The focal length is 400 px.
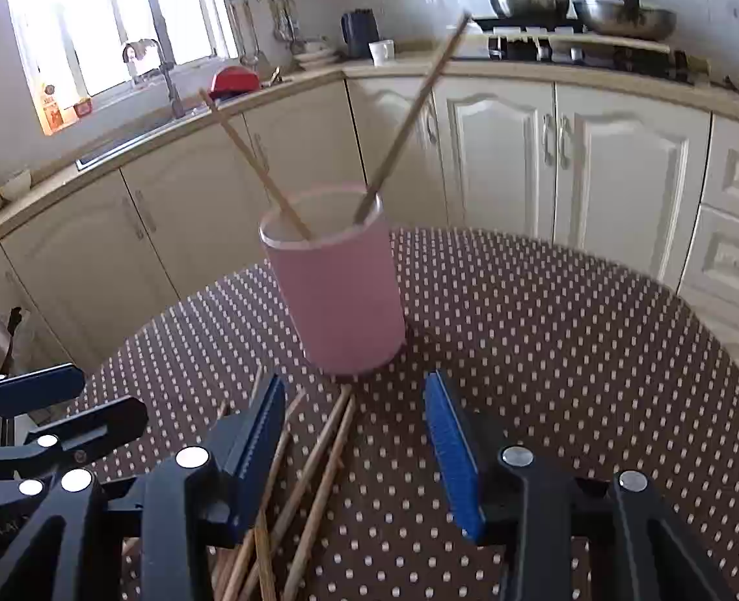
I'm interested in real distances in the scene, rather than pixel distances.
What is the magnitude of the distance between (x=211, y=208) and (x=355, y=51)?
1147mm

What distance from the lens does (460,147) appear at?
1.26 meters

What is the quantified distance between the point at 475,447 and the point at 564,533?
0.103ft

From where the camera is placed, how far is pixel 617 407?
255 mm

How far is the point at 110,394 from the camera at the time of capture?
355mm

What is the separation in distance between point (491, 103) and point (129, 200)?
117.6 centimetres

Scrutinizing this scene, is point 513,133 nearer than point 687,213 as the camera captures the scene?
No

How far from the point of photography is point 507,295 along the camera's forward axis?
1.222 ft

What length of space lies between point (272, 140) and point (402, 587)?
1449 mm

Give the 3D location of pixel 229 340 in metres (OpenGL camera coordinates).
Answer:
(-0.144, -0.042, -0.396)

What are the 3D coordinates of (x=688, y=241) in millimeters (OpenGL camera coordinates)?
(873, 149, -828)

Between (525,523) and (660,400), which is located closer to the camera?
(525,523)

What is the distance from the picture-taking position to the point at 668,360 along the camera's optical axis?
270 mm

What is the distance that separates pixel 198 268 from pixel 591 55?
1.49 meters

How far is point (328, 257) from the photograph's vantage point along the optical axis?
0.25 metres

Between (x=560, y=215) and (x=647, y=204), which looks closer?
(x=647, y=204)

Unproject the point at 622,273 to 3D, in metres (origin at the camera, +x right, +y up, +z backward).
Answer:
(0.273, 0.027, -0.370)

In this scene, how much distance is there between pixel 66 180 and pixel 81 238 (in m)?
0.20

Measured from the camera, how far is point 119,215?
108.6 cm

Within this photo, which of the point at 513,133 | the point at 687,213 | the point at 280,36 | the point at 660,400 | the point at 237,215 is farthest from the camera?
the point at 280,36

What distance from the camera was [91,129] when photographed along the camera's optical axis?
134.0 centimetres

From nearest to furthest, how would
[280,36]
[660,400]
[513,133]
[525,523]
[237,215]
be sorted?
[525,523], [660,400], [513,133], [237,215], [280,36]

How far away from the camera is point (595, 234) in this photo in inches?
41.28
